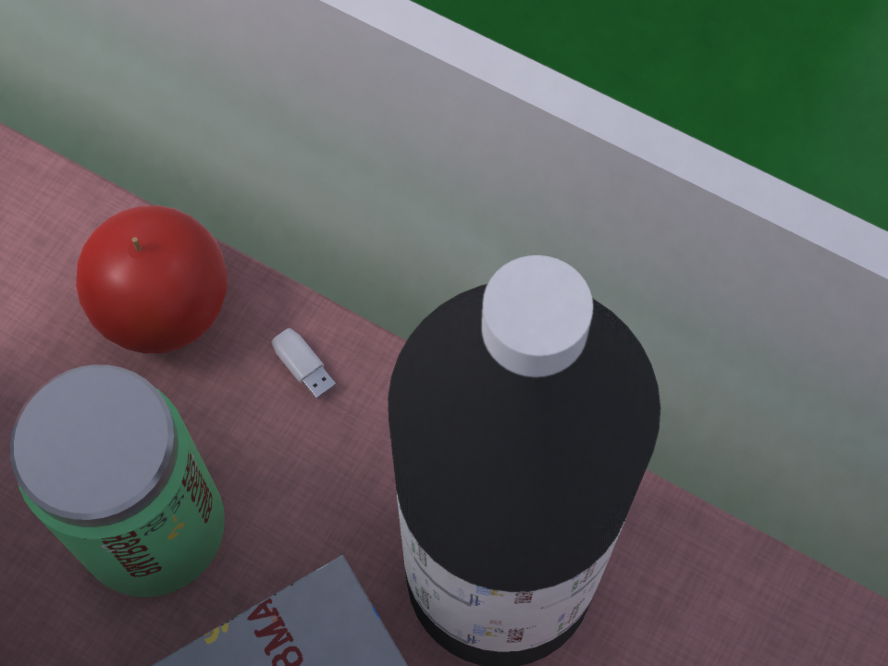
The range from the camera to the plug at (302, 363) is 71.7 cm.
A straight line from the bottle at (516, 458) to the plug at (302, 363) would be 29.9 cm long.
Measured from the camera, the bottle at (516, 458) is 43.3 cm away.
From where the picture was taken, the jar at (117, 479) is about 56.7 cm away.
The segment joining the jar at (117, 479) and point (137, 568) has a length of 7.4 cm.
